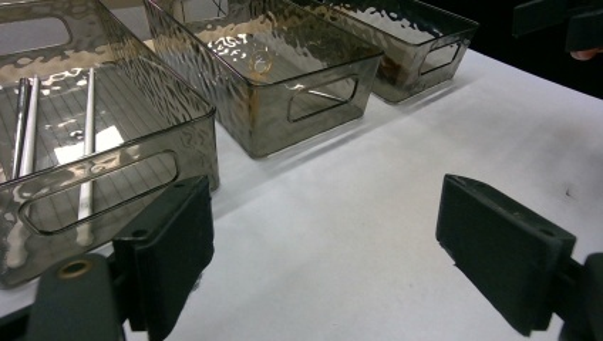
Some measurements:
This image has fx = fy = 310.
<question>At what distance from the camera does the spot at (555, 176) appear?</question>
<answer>12.4in.</answer>
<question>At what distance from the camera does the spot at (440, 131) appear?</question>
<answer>13.9in.</answer>
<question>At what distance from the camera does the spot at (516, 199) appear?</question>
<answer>11.2in.</answer>
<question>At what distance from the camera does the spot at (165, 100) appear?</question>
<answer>11.1in.</answer>
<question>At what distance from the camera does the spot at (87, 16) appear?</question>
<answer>13.3in.</answer>
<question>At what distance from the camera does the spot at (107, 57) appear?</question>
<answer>14.6in.</answer>
